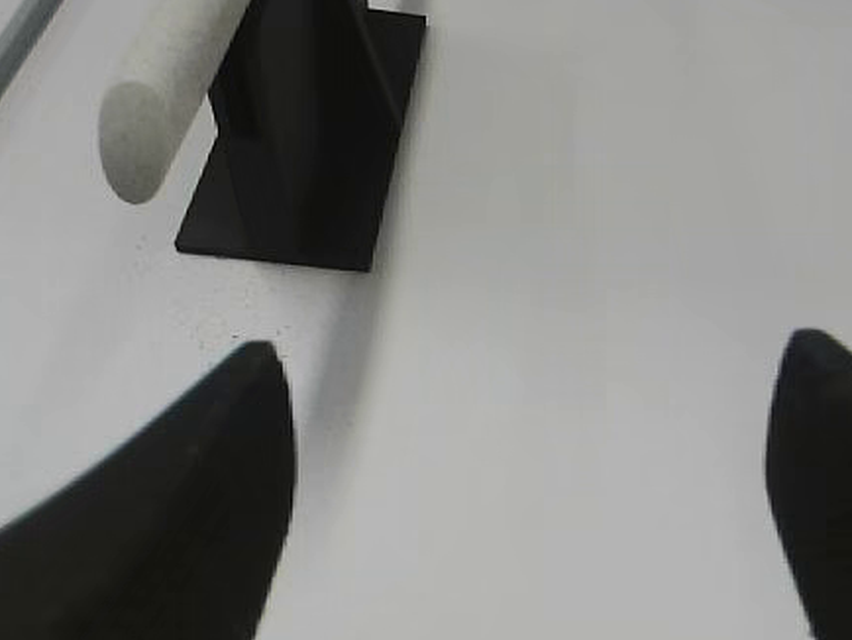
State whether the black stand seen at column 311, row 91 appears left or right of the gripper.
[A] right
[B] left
B
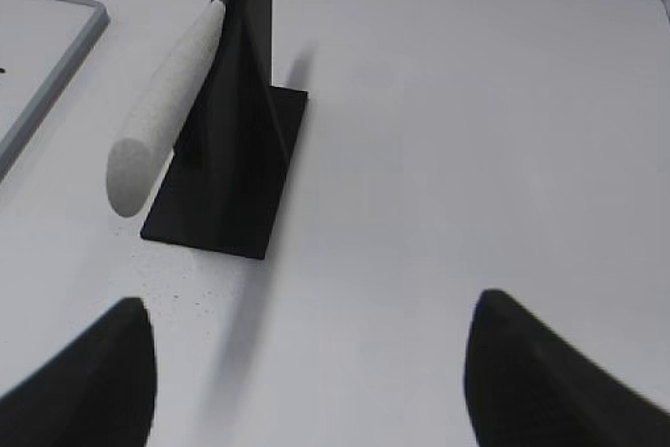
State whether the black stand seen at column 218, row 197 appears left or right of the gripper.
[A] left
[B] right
A
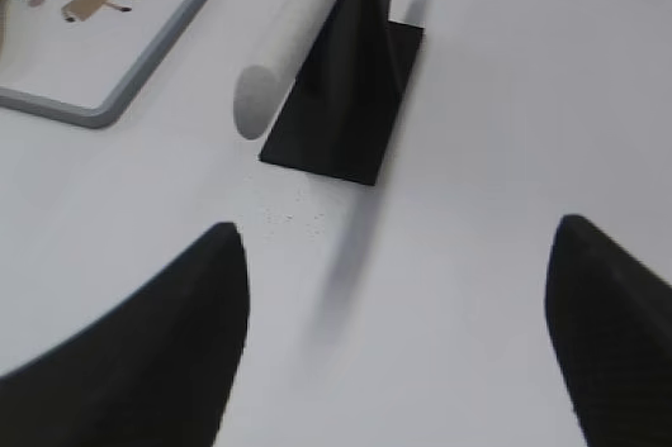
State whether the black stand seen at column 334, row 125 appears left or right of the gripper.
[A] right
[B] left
B
